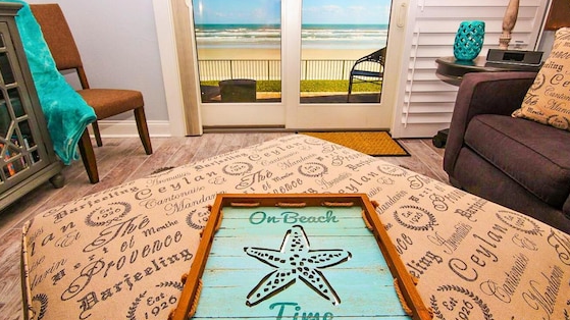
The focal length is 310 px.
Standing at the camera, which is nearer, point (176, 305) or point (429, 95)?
point (176, 305)

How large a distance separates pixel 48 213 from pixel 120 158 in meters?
1.49

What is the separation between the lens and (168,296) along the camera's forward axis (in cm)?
58

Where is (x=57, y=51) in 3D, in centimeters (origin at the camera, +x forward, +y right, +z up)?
(199, -147, 70)

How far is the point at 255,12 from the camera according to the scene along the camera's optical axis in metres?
2.58

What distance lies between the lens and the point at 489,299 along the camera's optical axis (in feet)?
1.95

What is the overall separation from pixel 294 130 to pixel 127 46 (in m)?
1.46

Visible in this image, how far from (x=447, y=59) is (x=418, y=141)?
738 mm

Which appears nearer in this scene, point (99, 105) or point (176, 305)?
point (176, 305)

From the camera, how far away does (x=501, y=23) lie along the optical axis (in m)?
2.27

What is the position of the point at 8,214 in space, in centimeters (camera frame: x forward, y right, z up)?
(153, -137, -27)

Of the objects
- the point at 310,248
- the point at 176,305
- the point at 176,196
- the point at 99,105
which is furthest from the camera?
the point at 99,105

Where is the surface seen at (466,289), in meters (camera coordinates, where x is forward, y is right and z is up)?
(0.61, 0.35, -0.25)

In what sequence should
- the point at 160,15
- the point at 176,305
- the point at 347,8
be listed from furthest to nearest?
1. the point at 347,8
2. the point at 160,15
3. the point at 176,305

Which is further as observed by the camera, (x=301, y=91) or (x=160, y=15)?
(x=301, y=91)

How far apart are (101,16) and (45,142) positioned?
1.10 metres

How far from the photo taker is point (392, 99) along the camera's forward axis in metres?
2.63

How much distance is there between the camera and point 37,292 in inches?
23.9

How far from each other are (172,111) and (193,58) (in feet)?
1.49

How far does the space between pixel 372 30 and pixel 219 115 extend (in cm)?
150

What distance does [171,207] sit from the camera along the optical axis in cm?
85

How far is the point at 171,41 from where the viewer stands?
231 centimetres

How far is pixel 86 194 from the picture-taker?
1722 millimetres
